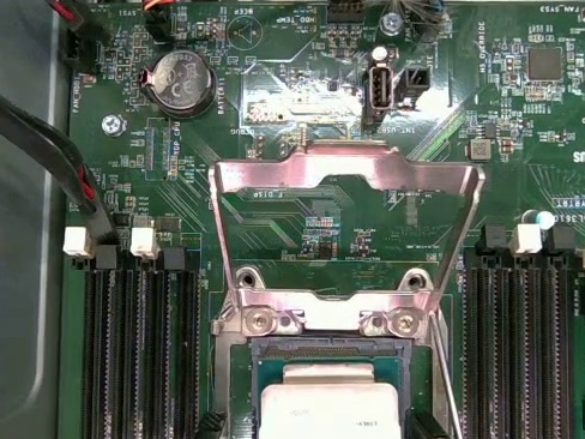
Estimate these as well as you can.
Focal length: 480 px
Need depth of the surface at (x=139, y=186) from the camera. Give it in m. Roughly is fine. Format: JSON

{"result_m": 0.16}

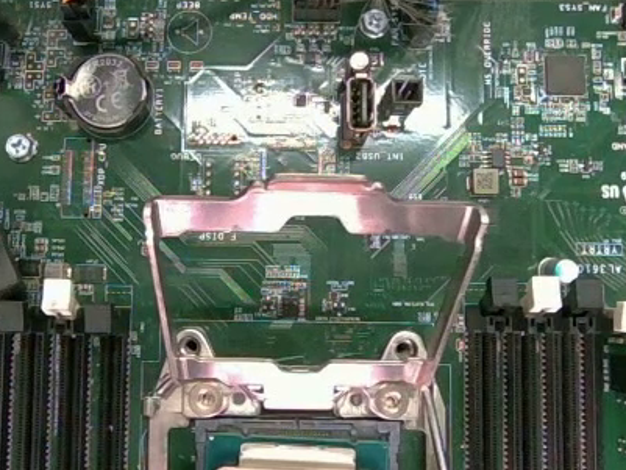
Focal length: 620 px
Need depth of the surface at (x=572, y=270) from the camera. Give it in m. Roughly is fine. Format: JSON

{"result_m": 0.16}

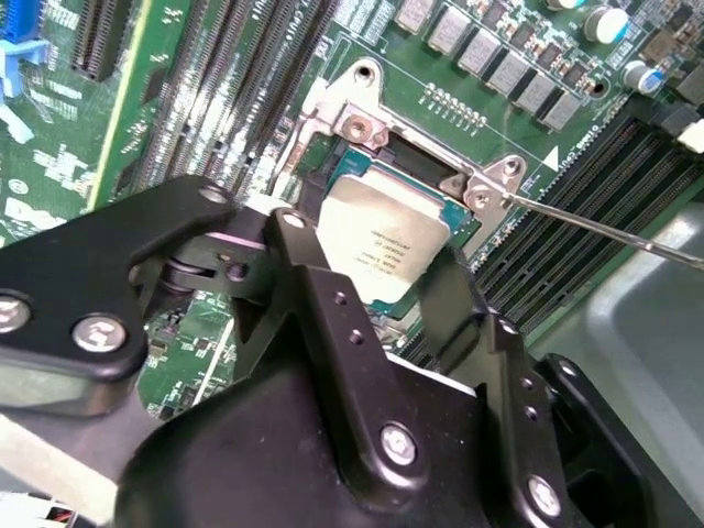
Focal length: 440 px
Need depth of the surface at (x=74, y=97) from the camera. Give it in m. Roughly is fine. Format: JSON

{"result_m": 0.13}

